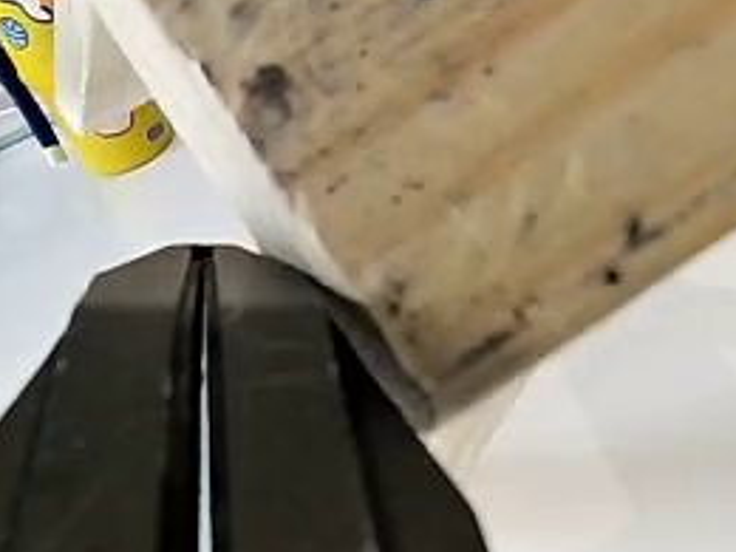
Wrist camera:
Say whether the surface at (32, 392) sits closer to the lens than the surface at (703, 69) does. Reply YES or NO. YES.
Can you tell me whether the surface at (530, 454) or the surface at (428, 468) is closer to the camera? The surface at (428, 468).
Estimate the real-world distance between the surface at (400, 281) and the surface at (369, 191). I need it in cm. About 0.9 cm.
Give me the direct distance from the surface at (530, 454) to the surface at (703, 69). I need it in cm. About 21.3 cm.
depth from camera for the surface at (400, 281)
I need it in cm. About 7.9 cm.
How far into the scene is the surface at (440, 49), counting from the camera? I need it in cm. About 8.1 cm.
